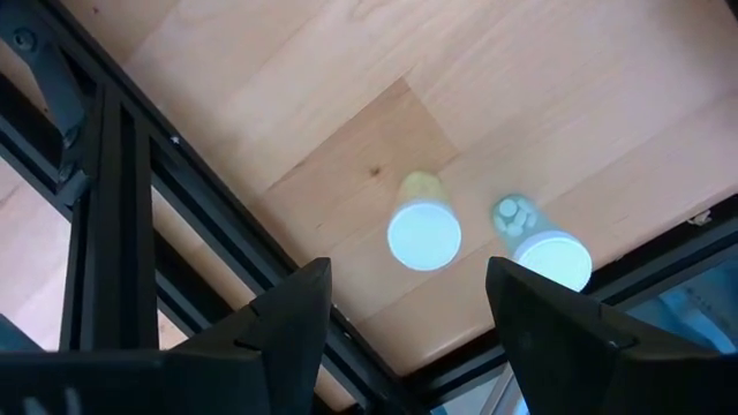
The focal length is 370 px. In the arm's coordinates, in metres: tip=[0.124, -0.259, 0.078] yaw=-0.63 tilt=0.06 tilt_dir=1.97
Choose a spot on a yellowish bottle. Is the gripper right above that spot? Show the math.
Yellowish bottle: at (423, 228)
Spot straight below the gripper: (404, 239)
Offset right in the picture ~ 0.007 m
Offset up in the picture ~ 0.004 m
Picture right, in the arm's axes = (cos(yaw), sin(yaw)) = (cos(-0.63), sin(-0.63)) = (0.808, -0.589)
Picture up, in the arm's axes = (-sin(yaw), cos(yaw)) = (0.589, 0.808)
Move = offset right * picture right + offset up * picture up = 0.007 * (0.808, -0.589) + 0.004 * (0.589, 0.808) = (0.008, -0.001) m
Goal = tip + move = (0.124, -0.259) + (0.008, -0.001) = (0.132, -0.260) m
Length of the move = sqrt(0.008**2 + (-0.001)**2) = 0.008 m
Lined up (within 0.02 m)? 0.008 < 0.02, so yes
